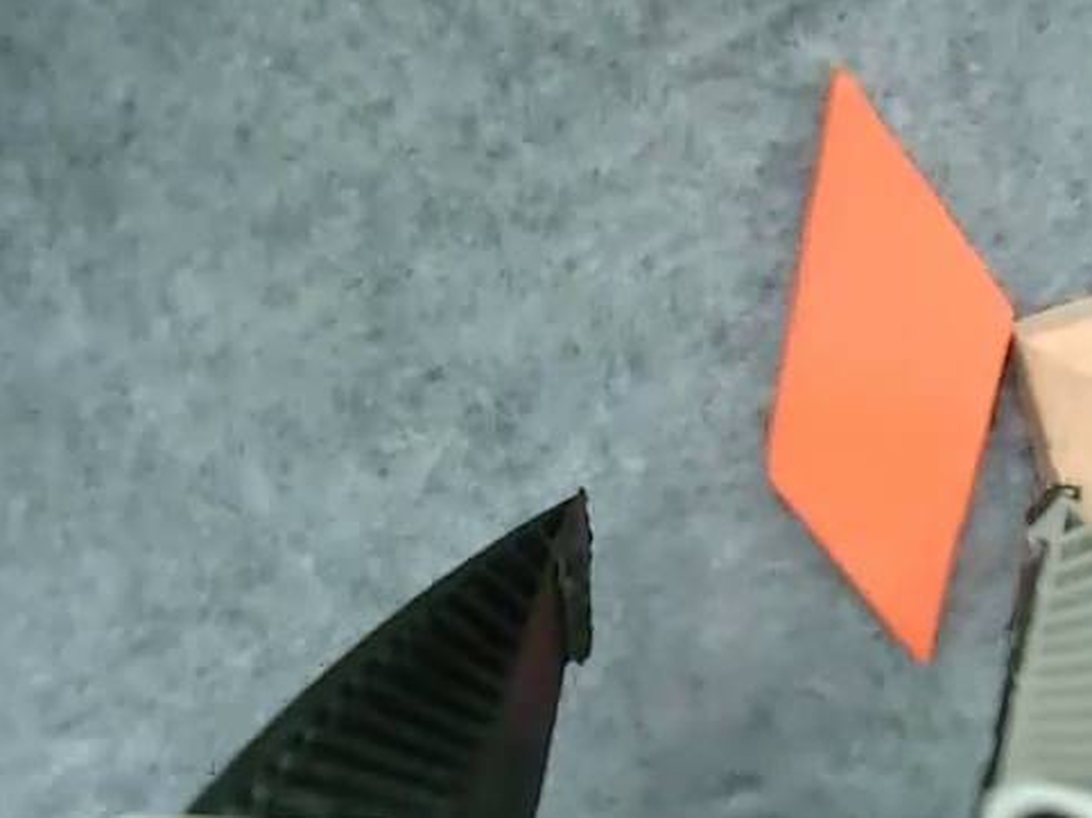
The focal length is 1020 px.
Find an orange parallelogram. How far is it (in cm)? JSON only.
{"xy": [898, 342], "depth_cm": 11.8}
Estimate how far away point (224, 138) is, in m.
0.127
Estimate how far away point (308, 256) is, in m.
0.130
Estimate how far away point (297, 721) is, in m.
0.089
